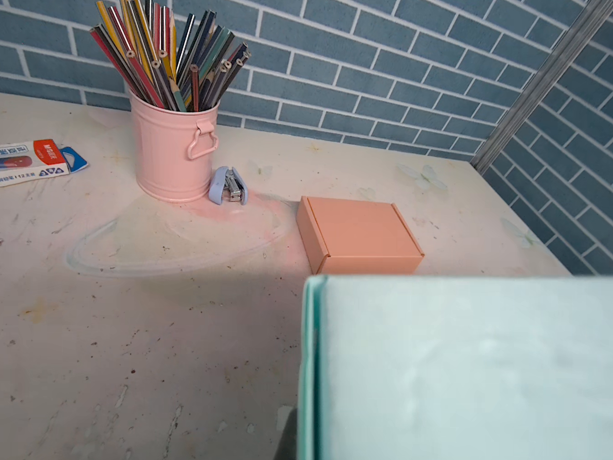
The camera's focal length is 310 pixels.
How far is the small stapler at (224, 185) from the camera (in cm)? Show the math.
Physical span ≈ 4.6 cm
Opposite edges: (210, 185), (245, 185)
Apparent span = 245 - 210 = 35 px
Depth = focal length * physical span / apparent span = 310 * 4.6 / 35 = 40.7 cm
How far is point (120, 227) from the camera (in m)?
0.346
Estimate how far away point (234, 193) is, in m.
0.413
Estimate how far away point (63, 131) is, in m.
0.414
